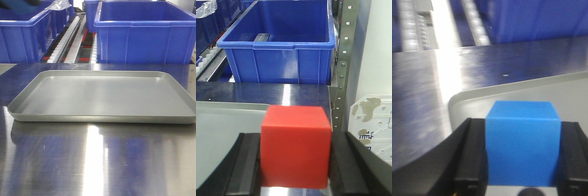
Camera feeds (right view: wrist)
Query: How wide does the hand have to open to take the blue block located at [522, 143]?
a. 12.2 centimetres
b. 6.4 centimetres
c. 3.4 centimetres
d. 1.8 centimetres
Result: c. 3.4 centimetres
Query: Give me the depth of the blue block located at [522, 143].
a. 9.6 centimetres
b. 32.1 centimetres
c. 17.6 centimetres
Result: a. 9.6 centimetres
